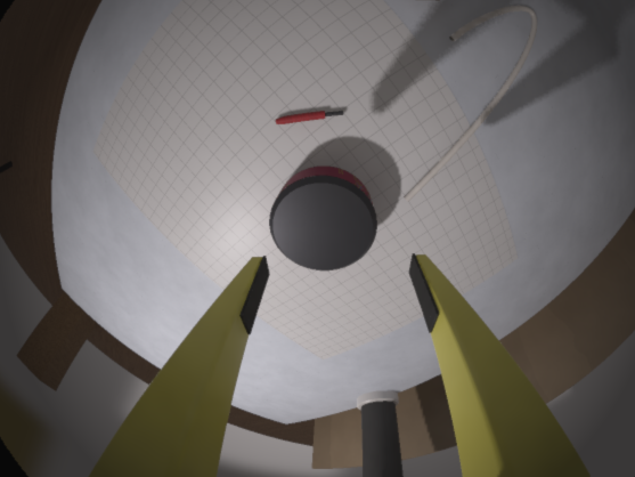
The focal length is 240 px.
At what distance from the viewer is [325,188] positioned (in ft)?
0.547

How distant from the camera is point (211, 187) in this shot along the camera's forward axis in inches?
8.26

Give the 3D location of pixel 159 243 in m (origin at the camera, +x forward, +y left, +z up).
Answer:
(0.252, 0.192, -0.008)

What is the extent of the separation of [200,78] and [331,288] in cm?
24.4

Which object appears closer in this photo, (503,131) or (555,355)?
(503,131)

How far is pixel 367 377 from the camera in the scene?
14.94 inches

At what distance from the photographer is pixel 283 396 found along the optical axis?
1.499 ft

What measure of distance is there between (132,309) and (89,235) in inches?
6.13

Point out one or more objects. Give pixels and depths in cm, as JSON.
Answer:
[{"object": "can", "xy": [323, 219], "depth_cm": 18.0}, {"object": "plug", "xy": [307, 116], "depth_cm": 16.6}]

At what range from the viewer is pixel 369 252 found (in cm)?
23.5

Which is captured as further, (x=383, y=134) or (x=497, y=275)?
(x=497, y=275)

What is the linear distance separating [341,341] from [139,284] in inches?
12.34

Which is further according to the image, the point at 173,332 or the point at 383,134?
the point at 173,332

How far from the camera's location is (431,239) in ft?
0.727

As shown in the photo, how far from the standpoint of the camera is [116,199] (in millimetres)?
224

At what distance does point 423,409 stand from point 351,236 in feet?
1.770

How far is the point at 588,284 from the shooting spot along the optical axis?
0.270 metres

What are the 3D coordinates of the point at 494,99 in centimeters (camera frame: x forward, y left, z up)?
(14.1, -14.6, 11.5)
